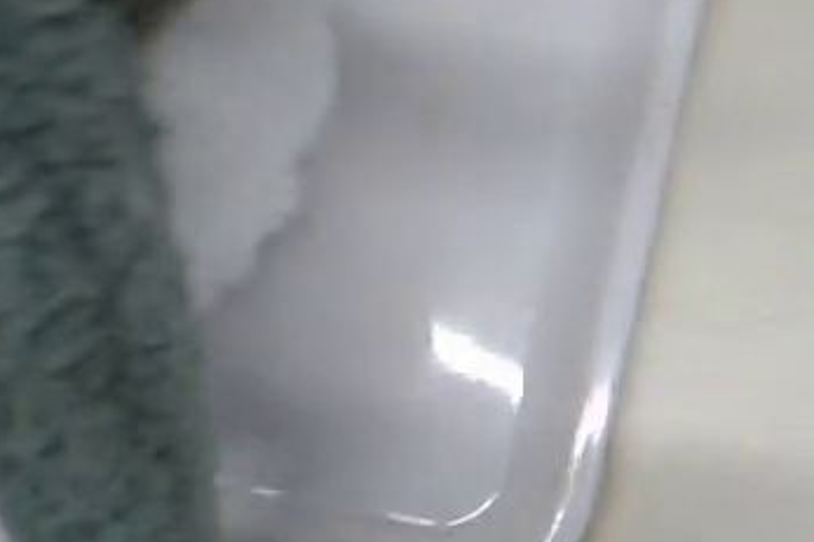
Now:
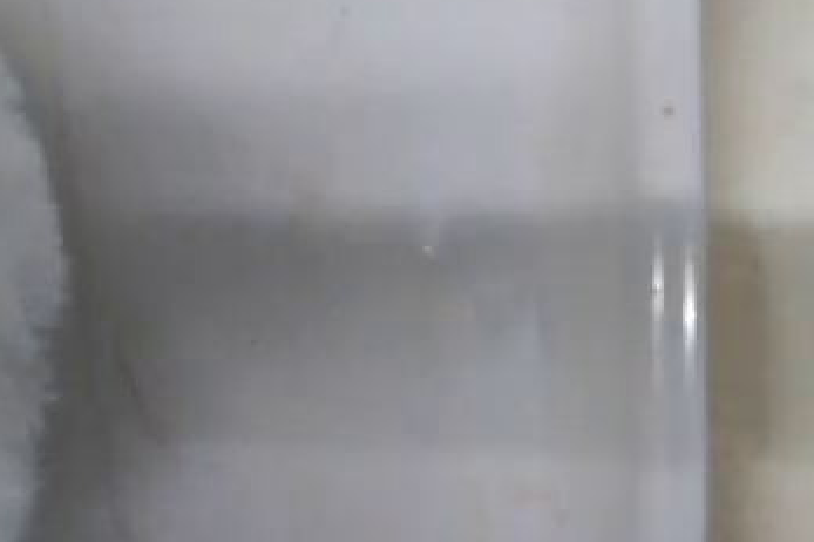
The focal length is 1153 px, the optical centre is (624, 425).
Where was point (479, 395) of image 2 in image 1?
[540, 463]
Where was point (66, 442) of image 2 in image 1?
[257, 461]
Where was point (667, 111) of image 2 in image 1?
[675, 315]
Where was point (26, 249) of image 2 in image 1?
[256, 335]
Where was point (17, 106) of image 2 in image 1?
[266, 247]
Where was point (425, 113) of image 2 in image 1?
[532, 294]
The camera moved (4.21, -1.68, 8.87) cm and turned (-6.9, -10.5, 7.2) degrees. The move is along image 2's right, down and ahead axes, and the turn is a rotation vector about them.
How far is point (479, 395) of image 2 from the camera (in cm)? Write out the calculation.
Match in image 1: (540, 463)
Lens distortion: small
Without the rotation = (540, 463) rotated by (6.9, 10.5, -7.2) degrees = (748, 321)
Disparity in x = 748 - 479 = 269 px
Pixels from centre = 748 - 624 = 124 px
Depth = (focal length × move right - pixels from centre × move ahead) / disparity = (1153 × 4.21 - 124 × 8.87) / 269 = (4854.13 - 1099.88) / 269 = 3754.25 / 269 = 14.0 cm
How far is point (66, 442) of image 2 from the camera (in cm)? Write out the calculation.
Match in image 1: (257, 461)
Lens distortion: small
Without the rotation = (257, 461) rotated by (6.9, 10.5, -7.2) degrees = (477, 354)
Disparity in x = 477 - 66 = 411 px
Pixels from centre = 477 - 624 = -147 px
Depth = (focal length × move right - pixels from centre × move ahead) / disparity = (1153 × 4.21 - (-147) × 8.87) / 411 = (4854.13 - (-1303.89)) / 411 = 6158.02 / 411 = 15.0 cm
